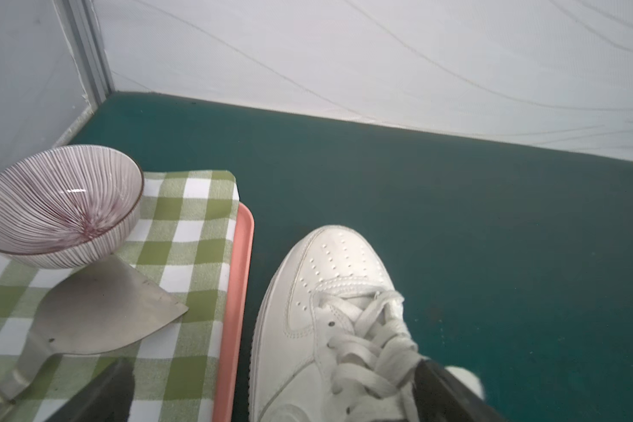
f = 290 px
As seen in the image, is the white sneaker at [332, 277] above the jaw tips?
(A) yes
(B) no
(A)
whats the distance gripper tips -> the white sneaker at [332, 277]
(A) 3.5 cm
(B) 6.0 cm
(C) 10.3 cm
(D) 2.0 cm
(C)
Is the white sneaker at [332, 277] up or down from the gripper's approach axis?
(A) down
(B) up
(A)
